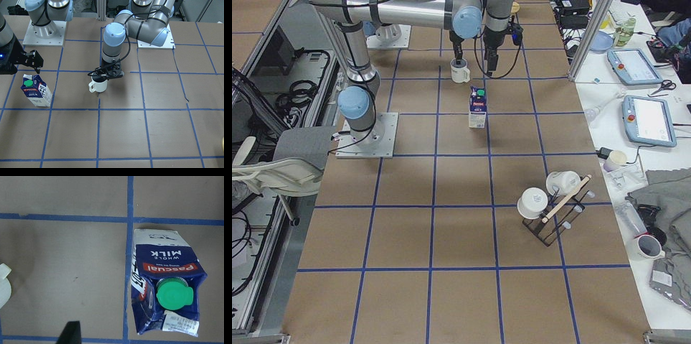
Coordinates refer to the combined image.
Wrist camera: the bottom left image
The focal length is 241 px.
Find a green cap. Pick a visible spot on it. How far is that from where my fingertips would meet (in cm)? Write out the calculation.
Where the fingertips would meet: pixel (152, 324), depth ≈ 16.0 cm
Green cap: pixel (174, 296), depth ≈ 23.4 cm
Ahead = object depth - fingertip depth = 23.4 - 16.0 = 7.4 cm
Right of the fingertips ≈ 2.7 cm
Down from the fingertips ≈ -0.1 cm
Distance = sqrt(ahead^2 + right^2 + down^2) = sqrt(7.4^2 + 2.7^2 + (-0.1)^2) = 7.9 cm
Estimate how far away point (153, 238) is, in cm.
33.6
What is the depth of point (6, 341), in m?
0.467
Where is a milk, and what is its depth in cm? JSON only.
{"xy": [167, 284], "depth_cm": 23.3}
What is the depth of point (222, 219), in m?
0.409
